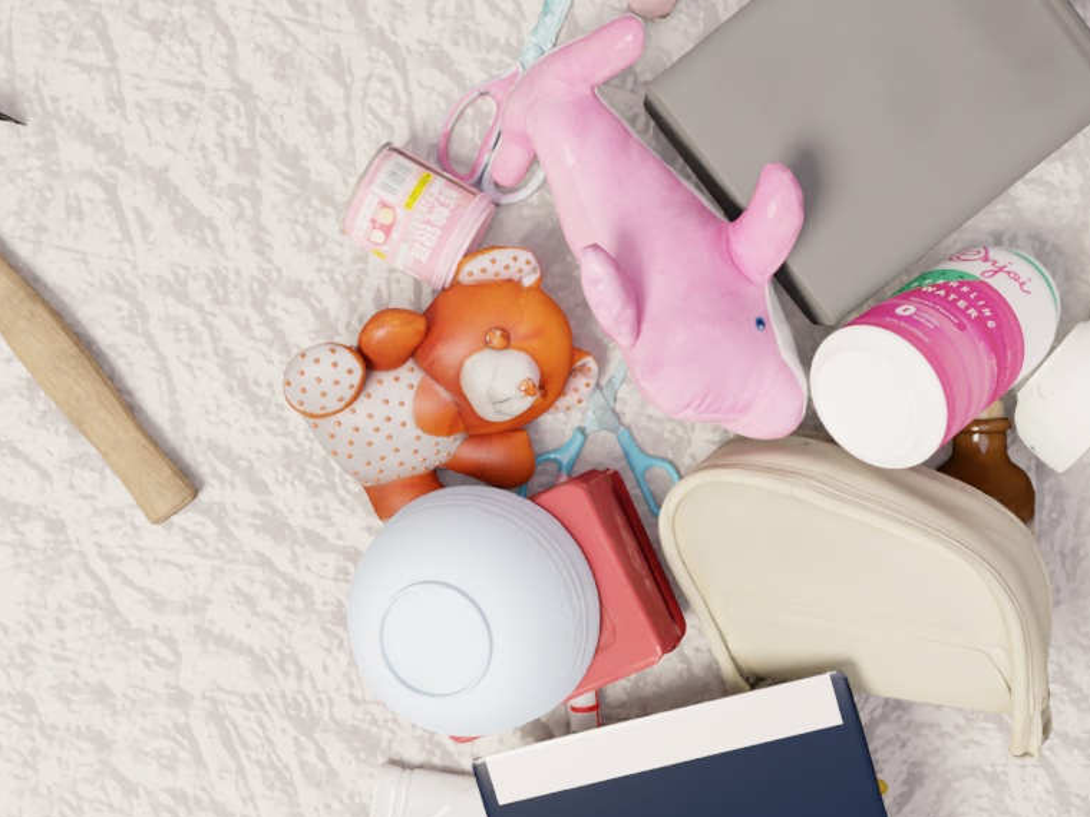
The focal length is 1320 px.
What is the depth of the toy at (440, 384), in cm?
80.7
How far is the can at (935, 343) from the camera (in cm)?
78.6
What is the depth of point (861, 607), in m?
0.748
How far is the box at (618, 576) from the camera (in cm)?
82.2
